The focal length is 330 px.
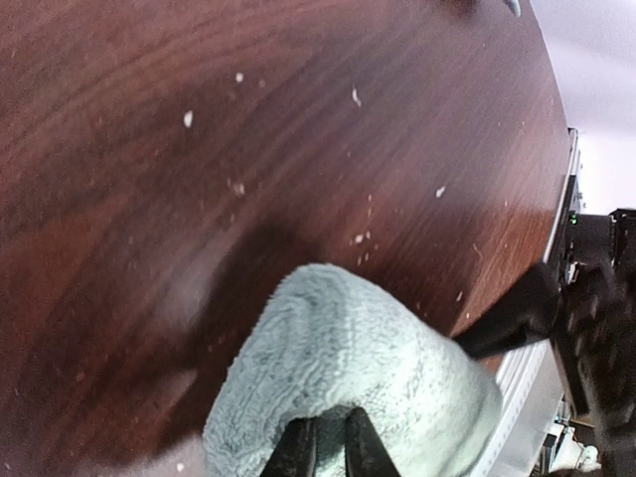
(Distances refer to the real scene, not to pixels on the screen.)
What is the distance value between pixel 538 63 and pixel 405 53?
276mm

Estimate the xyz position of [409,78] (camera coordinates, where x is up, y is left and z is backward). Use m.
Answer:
(0.081, -0.039, -0.141)

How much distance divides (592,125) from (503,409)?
45.4 centimetres

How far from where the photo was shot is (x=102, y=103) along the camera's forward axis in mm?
68

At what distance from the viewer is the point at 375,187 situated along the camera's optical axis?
13.2 cm

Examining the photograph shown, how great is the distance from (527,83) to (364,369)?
316 millimetres

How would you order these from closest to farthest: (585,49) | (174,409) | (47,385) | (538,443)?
(47,385) < (174,409) < (585,49) < (538,443)

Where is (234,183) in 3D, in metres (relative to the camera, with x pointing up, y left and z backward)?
(0.019, 0.027, -0.095)

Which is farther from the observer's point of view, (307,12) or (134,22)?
(307,12)

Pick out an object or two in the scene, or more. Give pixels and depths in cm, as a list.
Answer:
- table (199, 149): 8.7 cm

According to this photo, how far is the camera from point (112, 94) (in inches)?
2.73

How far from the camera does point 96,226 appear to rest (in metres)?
0.071

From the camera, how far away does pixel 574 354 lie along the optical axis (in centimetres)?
13.0

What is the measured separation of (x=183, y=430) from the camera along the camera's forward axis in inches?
3.49

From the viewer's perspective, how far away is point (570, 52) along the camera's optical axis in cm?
31.3

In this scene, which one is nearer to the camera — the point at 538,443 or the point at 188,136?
the point at 188,136

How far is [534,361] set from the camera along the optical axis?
0.316m

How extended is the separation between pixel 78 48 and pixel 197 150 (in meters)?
0.047
